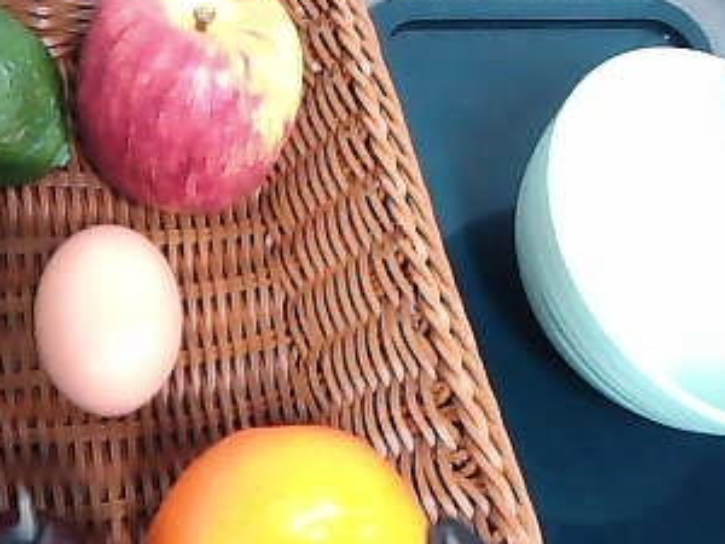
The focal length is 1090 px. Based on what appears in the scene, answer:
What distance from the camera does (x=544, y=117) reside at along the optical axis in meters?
0.464

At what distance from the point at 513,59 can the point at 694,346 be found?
5.54 inches

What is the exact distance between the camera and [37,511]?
294 millimetres

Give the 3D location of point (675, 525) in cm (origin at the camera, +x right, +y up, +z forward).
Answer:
(10.8, -8.8, 39.5)

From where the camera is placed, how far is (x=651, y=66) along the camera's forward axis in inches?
16.27

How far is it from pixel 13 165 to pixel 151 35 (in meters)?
0.060

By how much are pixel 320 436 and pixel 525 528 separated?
6.2 cm

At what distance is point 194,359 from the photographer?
351 millimetres

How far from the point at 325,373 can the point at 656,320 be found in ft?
0.466

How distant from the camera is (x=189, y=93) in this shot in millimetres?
315

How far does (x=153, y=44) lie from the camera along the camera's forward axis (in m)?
0.314

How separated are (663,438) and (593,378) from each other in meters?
0.059

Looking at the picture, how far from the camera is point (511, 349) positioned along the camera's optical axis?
406 millimetres

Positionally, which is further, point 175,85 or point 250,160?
point 250,160

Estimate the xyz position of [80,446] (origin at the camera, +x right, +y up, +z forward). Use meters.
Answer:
(-0.085, -0.053, 0.326)

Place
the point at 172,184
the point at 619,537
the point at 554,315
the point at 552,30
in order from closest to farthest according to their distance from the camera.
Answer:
the point at 172,184 → the point at 554,315 → the point at 619,537 → the point at 552,30

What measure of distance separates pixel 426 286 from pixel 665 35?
0.235m

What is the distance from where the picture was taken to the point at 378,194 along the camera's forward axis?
350 millimetres

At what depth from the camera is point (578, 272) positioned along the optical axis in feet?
1.161

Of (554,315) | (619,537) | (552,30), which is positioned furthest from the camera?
(552,30)

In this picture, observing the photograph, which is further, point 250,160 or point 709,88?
point 709,88

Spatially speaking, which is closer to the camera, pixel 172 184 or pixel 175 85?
pixel 175 85

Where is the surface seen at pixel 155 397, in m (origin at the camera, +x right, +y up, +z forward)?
(-0.065, -0.040, 0.341)
